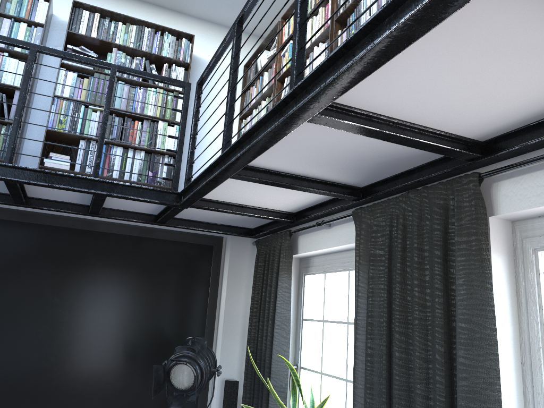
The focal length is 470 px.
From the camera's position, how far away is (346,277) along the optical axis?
10.3 feet

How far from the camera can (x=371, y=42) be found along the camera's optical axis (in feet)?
4.15

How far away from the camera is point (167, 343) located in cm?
398

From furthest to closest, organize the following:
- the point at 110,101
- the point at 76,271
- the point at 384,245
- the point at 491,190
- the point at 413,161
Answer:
the point at 76,271 > the point at 110,101 > the point at 384,245 > the point at 413,161 > the point at 491,190

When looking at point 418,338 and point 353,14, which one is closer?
point 418,338

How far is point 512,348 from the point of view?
186 cm

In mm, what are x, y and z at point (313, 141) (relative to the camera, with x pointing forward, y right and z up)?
(2083, 182, 195)

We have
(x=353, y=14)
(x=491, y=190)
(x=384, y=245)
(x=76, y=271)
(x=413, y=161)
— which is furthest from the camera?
(x=76, y=271)

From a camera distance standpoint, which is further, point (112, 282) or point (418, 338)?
point (112, 282)

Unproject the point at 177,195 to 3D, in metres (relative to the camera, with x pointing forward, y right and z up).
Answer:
(3.24, -0.65, -0.07)

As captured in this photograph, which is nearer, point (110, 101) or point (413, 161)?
point (413, 161)

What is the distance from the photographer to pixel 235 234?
4234 millimetres

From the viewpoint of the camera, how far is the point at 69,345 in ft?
12.1

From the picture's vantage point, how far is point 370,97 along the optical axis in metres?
1.64

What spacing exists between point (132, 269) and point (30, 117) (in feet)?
4.94

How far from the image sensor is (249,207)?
3.41m

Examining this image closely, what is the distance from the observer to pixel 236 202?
3347mm

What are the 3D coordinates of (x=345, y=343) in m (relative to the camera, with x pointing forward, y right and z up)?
(3.02, 0.47, -1.02)

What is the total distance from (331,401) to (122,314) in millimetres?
1857

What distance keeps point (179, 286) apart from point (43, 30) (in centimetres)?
238

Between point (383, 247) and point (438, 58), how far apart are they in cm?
128

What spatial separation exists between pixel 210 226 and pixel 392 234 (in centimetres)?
215

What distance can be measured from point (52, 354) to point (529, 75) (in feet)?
12.1
